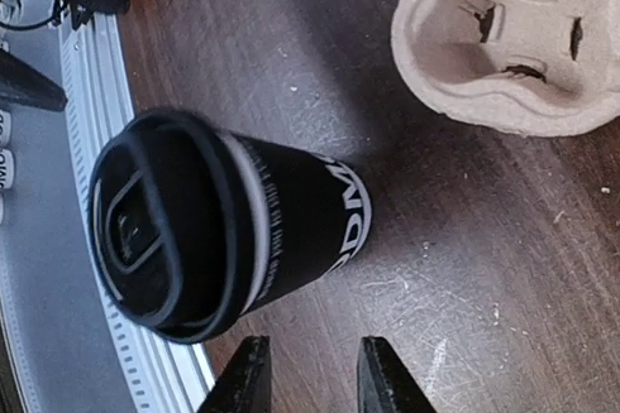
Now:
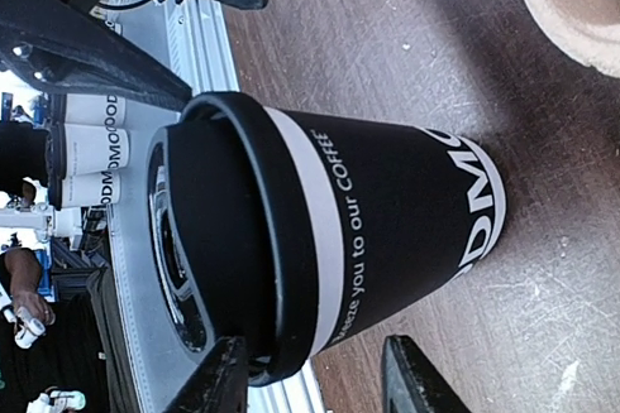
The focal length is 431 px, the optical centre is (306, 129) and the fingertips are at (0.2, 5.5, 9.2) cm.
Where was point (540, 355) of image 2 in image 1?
[414, 337]
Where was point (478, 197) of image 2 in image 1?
[351, 199]
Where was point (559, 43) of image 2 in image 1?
[420, 95]
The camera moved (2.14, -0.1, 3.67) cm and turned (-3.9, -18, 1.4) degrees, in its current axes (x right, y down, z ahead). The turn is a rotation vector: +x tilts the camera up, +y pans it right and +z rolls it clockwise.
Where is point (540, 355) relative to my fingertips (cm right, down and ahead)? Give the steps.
Same point in image 1: (414, 337)
Lens distortion: too large to triangulate
Depth by eye ~ 13.9 cm
Right of the camera ~ 9.5 cm
Down from the camera ~ 9.1 cm
From the fingertips = (right, down, depth) - fingertips = (9.5, 9.1, 13.9) - (0.2, 5.5, 9.2) = (9.3, 3.6, 4.7) cm
Between the fingers? no
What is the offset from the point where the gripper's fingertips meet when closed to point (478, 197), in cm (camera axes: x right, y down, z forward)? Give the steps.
Same point in image 1: (351, 199)
Lens distortion: too large to triangulate
Depth by eye ~ 14.2 cm
Right of the camera ~ 6.1 cm
Down from the camera ~ 2.4 cm
From the fingertips = (right, down, depth) - fingertips = (6.1, 2.4, 14.2) - (0.2, 5.5, 9.2) = (5.9, -3.1, 5.0) cm
Between the fingers? no
